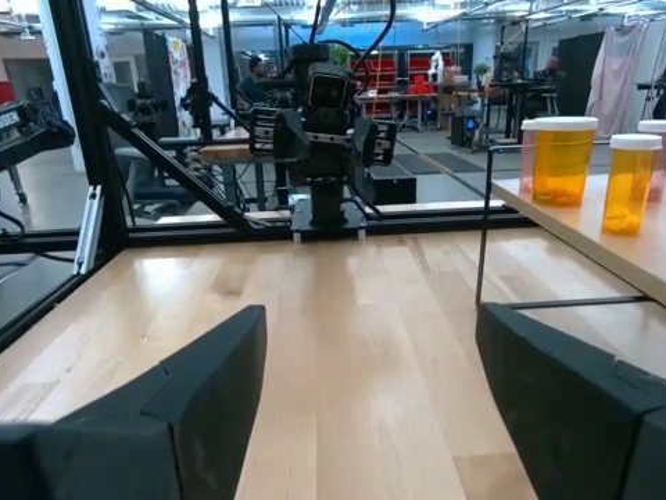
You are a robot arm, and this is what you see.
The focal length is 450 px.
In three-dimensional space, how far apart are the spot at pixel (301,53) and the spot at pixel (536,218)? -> Straight line: 0.403 m.
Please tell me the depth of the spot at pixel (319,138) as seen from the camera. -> Estimated at 0.558 m.
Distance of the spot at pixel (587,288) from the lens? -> 0.538 m from the camera.
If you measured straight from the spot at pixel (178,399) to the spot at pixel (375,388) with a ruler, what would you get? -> 0.338 m or so.
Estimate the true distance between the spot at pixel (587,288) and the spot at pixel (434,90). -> Estimated: 5.015 m.
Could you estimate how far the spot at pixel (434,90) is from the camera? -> The spot at pixel (434,90) sits about 5.118 m away.
